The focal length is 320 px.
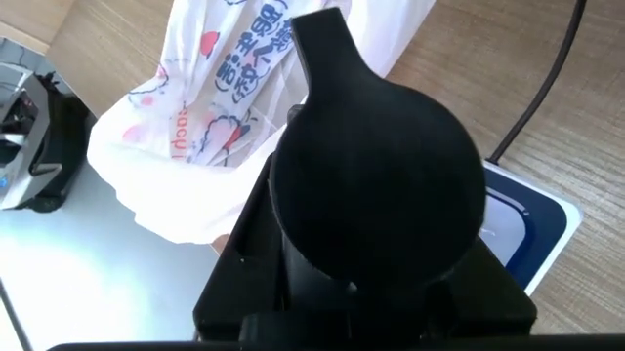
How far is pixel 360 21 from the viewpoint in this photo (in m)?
0.239

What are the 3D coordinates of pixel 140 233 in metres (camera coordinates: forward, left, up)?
(1.206, 0.654, -0.225)

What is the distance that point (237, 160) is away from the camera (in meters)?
0.287

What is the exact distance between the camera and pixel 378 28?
0.795ft

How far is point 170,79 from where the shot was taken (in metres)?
0.325

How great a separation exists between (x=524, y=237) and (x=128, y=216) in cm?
136.7

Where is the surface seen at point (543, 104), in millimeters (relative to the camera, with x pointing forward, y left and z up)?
(197, -144, 43)

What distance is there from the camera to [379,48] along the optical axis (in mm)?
244

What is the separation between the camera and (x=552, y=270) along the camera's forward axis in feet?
0.585

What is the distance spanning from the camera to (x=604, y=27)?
192 mm

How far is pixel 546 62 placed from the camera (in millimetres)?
201

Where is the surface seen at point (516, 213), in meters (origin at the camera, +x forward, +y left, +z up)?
(0.185, -0.119, -0.023)

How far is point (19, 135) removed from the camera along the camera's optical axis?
4.573ft
